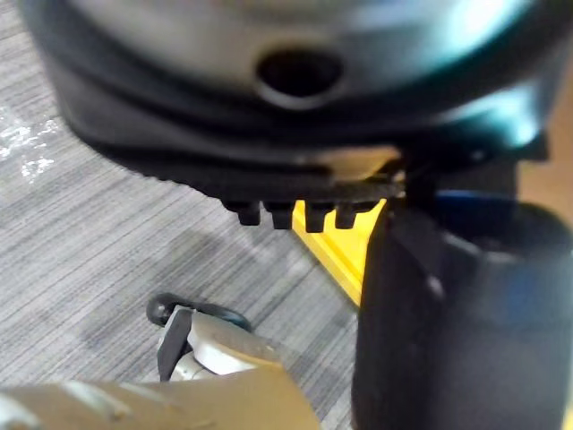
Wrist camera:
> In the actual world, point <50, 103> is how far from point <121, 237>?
~31.2 cm
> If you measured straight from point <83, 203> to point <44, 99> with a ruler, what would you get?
~23.1 cm
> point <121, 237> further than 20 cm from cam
Yes
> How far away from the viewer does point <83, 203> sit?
~52.9 cm
